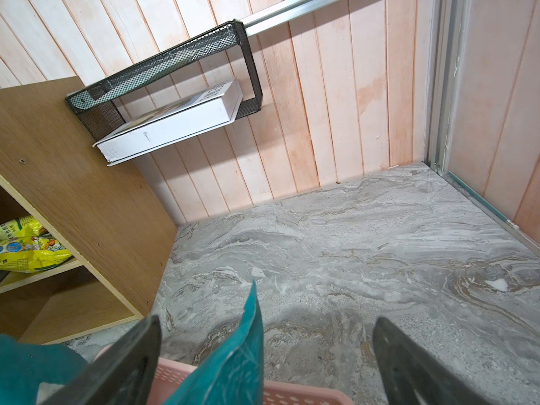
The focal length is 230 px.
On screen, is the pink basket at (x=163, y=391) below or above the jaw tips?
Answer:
below
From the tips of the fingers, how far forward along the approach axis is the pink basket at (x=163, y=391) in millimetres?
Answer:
96
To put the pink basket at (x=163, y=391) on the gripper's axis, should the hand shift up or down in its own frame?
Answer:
down
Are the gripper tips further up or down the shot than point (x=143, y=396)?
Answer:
up
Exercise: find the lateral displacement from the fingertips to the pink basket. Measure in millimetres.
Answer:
left: 135
